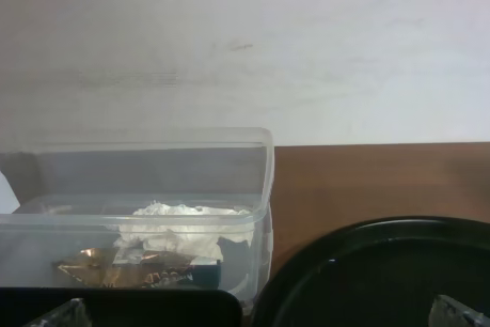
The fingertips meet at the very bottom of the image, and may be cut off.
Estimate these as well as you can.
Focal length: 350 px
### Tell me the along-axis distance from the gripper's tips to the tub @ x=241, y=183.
approx. 334 millimeters

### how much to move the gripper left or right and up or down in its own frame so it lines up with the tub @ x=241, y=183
27 millimeters to the left, 112 millimeters down

